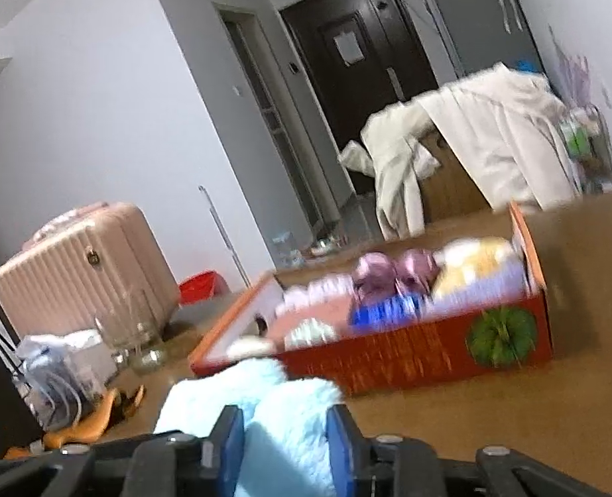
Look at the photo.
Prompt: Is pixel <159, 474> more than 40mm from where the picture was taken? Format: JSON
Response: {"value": true}

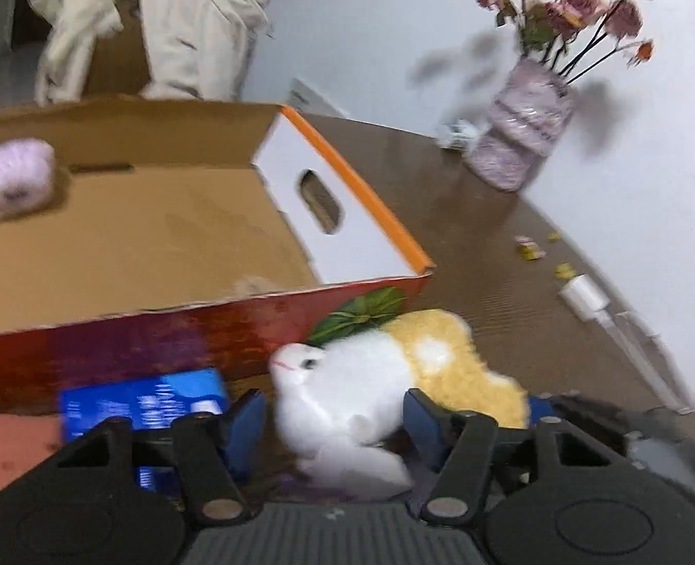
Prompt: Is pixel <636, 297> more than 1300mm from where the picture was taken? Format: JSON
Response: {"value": false}

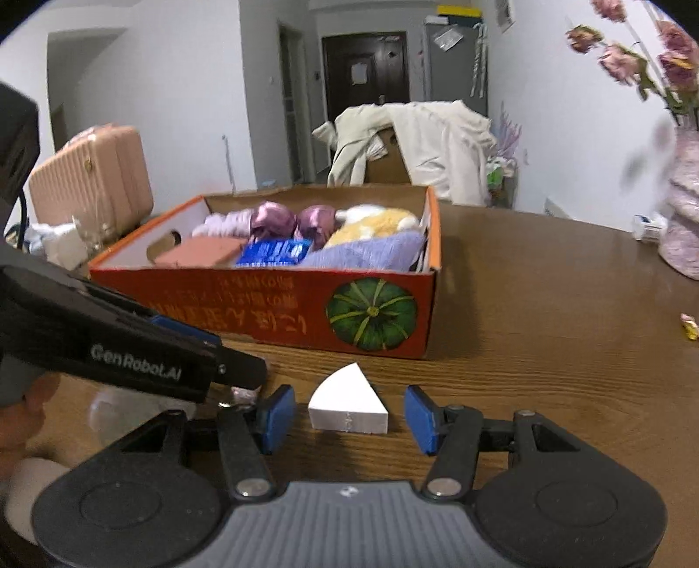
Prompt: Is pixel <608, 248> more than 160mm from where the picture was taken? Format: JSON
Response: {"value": true}

